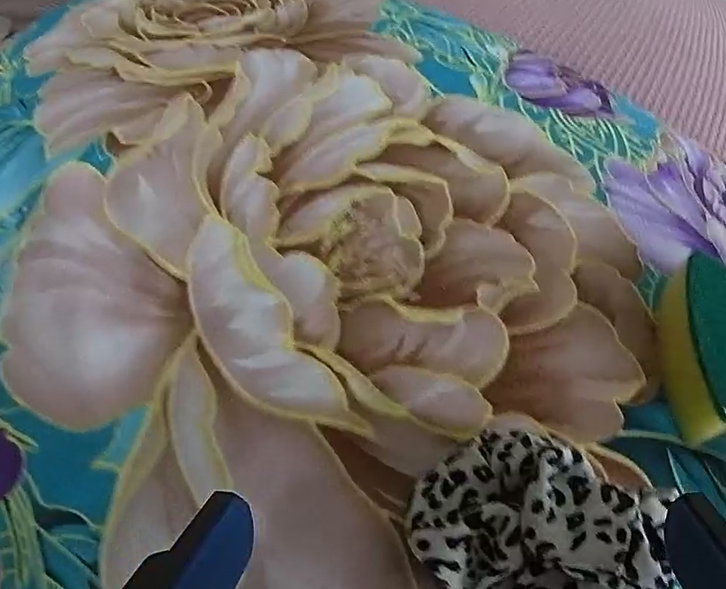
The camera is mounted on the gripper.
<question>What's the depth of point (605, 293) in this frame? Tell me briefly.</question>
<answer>Approximately 199 mm.</answer>
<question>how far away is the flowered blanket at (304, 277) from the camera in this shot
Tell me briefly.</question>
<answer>Depth: 190 mm.</answer>
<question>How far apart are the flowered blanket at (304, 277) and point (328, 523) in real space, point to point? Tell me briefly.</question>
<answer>~86 mm</answer>
